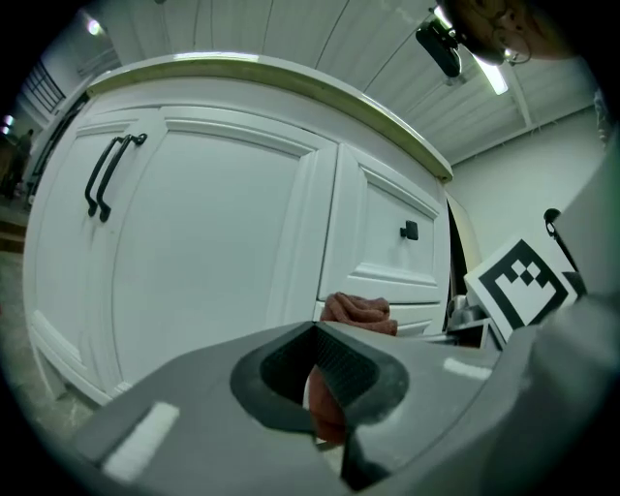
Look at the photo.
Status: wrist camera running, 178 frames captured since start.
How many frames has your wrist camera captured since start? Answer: The wrist camera has captured 178 frames since start.
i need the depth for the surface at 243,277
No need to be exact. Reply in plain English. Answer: Around 14 cm.
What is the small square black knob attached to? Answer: The white cabinet's drawer front
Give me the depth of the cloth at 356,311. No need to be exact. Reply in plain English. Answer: It's about 12 cm away.
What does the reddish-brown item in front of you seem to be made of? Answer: Soft fabric
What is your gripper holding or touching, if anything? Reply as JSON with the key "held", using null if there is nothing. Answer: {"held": "reddish-brown cloth"}
